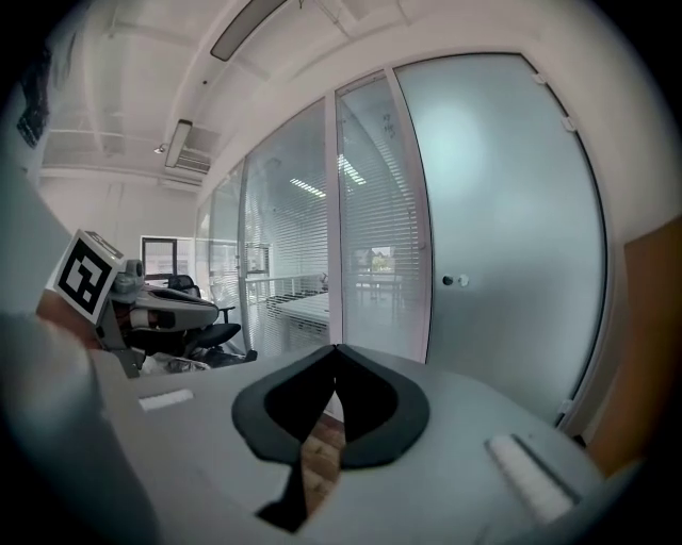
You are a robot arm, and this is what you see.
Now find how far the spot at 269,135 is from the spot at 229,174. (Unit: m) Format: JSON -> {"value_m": 0.82}
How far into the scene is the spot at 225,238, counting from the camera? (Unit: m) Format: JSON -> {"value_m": 1.55}
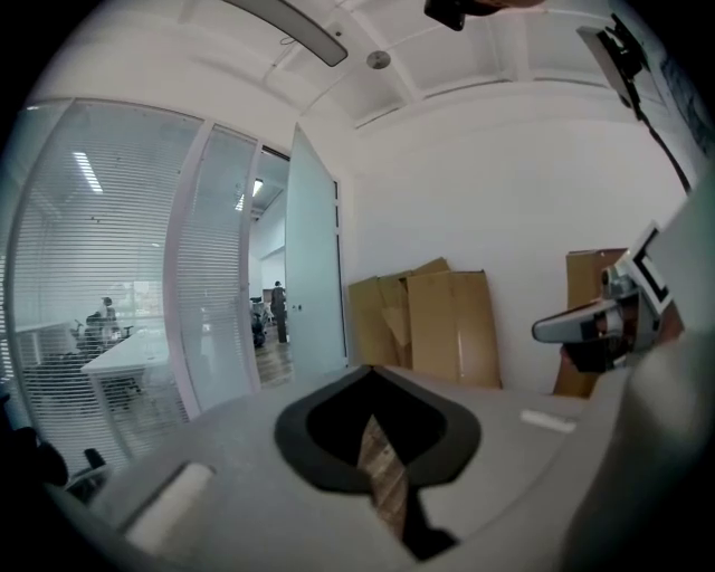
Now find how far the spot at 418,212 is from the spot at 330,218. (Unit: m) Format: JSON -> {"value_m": 0.81}
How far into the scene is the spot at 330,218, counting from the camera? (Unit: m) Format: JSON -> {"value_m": 1.53}
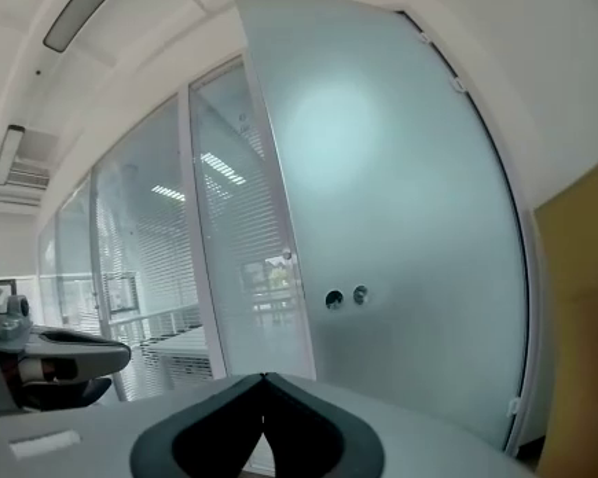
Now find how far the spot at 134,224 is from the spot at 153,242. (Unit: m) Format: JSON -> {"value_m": 0.23}
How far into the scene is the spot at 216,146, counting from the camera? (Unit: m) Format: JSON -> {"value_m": 0.90}
